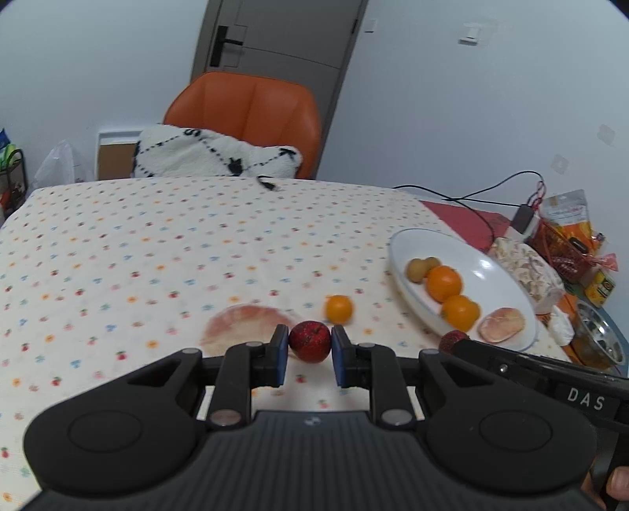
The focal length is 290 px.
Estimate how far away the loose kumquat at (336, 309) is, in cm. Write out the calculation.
Physical span: about 2.5 cm
Edges: (324, 309), (353, 310)
Span in the image = sqrt((353 - 324)^2 + (310 - 309)^2) = 29 px
Depth = focal length * physical span / span in the image = 290 * 2.5 / 29 = 25.0 cm
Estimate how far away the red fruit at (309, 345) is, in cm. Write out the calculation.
Physical span: about 2.2 cm
Edges: (309, 320), (309, 363)
Span in the image = 363 - 320 = 43 px
Depth = focal length * physical span / span in the image = 290 * 2.2 / 43 = 14.8 cm
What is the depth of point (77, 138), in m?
1.098
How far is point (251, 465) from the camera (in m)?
0.045
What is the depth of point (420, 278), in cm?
31.5
